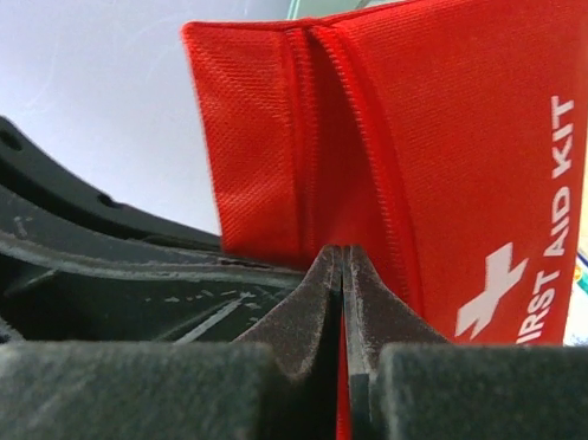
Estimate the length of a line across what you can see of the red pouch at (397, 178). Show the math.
Actual span ≈ 12.2 cm
Opposite edges: (219, 210), (585, 145)
Apparent span = √((585 - 219)² + (210 - 145)²) = 372 px
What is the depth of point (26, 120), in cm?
47.9
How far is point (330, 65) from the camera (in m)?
0.123
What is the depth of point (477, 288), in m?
0.164
